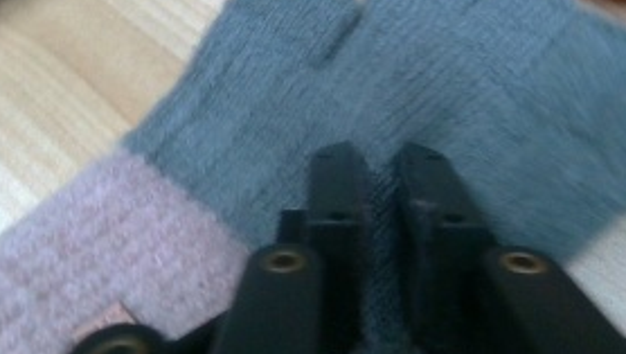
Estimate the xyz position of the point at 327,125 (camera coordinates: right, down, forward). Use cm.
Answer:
(0.3, -1.0, 9.7)

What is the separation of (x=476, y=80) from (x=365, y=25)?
2.6cm

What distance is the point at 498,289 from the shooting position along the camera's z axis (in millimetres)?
63

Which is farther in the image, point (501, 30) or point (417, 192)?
point (501, 30)

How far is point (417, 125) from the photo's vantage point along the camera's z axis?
97 millimetres

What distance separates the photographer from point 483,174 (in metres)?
0.093

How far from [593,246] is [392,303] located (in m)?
0.056

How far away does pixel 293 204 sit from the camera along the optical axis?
0.304 feet

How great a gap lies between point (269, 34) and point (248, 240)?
0.148 feet

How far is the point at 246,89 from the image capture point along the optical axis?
102mm

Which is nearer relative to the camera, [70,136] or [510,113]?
[510,113]

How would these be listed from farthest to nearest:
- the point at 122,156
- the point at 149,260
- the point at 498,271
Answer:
the point at 122,156 → the point at 149,260 → the point at 498,271

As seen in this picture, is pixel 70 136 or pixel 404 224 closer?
pixel 404 224

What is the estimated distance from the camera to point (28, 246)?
0.110m

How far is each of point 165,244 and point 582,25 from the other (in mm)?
98

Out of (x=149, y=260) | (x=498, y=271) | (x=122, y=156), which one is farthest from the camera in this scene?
(x=122, y=156)

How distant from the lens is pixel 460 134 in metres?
0.096

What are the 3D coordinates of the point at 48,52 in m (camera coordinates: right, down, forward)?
(-0.071, -0.033, 0.132)

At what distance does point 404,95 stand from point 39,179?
9.0 cm

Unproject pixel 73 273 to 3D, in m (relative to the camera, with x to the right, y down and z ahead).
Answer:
(-0.047, 0.019, 0.097)

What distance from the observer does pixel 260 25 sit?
0.108 meters

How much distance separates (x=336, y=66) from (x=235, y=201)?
0.035 metres

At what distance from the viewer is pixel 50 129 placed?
0.125 m
